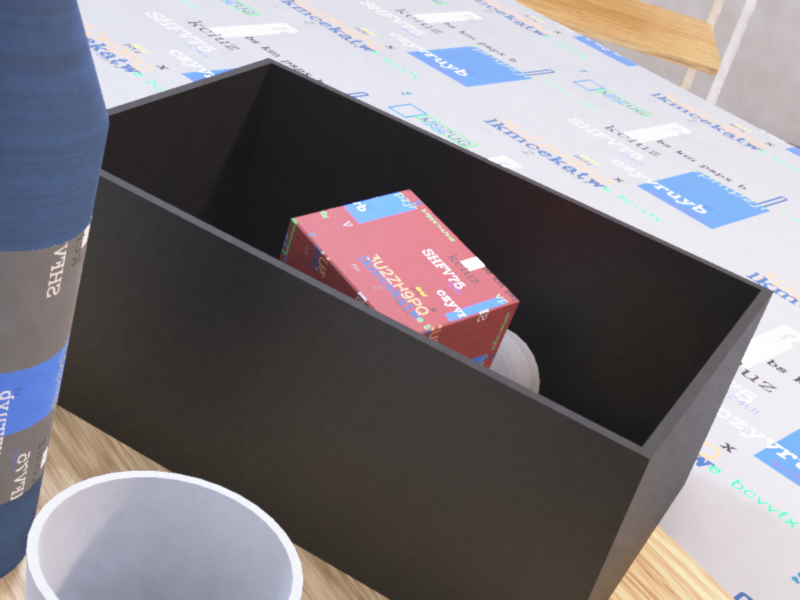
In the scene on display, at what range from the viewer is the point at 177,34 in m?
1.111

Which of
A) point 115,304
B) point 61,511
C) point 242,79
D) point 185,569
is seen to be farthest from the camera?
point 242,79

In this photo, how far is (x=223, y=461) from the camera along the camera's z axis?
60.7 centimetres

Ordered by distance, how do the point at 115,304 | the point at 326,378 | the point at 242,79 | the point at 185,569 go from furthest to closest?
the point at 242,79 → the point at 115,304 → the point at 326,378 → the point at 185,569

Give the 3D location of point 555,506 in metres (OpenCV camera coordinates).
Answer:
(0.060, 0.080, 0.536)

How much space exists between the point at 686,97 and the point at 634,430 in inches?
26.95

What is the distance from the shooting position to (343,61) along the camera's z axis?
3.816ft

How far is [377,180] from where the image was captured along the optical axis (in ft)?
2.475

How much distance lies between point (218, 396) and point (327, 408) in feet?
0.178

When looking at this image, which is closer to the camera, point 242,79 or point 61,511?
point 61,511

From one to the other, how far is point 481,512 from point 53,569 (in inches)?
7.36

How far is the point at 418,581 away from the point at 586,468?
0.099 metres

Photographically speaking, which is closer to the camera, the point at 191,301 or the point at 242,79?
the point at 191,301

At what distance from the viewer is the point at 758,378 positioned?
2.839ft

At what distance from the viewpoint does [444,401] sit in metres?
0.544

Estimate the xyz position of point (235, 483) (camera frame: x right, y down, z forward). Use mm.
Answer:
(-72, 80, 608)

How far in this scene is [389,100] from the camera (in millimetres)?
1113

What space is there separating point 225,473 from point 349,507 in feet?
0.204

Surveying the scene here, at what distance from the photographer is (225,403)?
59.6 centimetres

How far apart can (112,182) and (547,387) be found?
0.275 metres

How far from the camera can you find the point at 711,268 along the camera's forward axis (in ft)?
2.241

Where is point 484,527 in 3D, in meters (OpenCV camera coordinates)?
(0.034, 0.091, 0.555)
